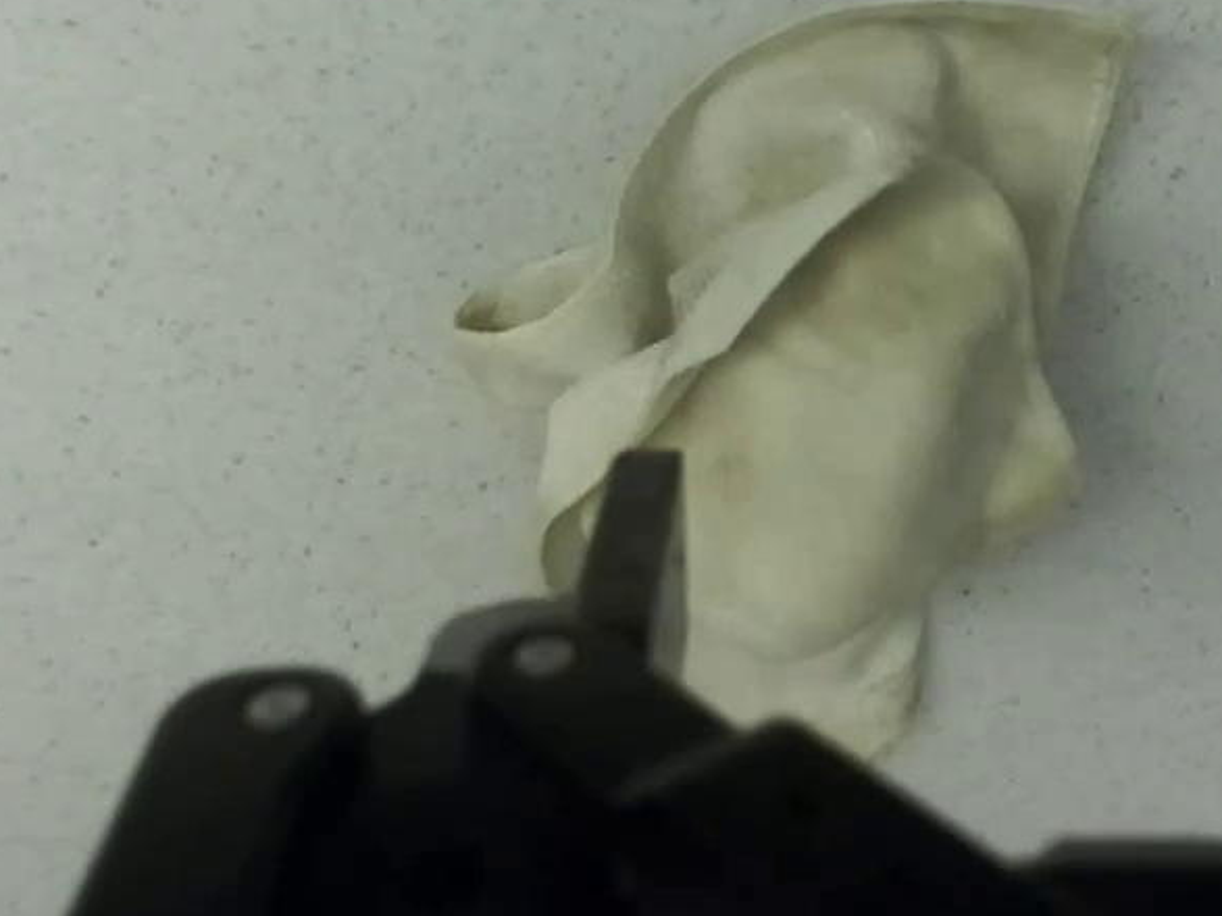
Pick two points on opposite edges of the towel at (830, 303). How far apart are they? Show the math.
Real span ≈ 13.7 cm
Opposite edges: (637, 164), (1078, 481)
Span in the image = √((1078 − 637)² + (481 − 164)²) = 543 px
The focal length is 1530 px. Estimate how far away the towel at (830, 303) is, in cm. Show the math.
Depth = focal length × real span ÷ span in the image = 1530 × 13.7 ÷ 543 = 38.6 cm
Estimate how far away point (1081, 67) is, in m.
0.381
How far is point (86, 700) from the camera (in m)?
0.437
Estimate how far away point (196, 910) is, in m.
0.089
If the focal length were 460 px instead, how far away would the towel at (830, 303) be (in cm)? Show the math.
Depth = focal length × real span ÷ span in the image = 460 × 13.7 ÷ 543 = 11.6 cm
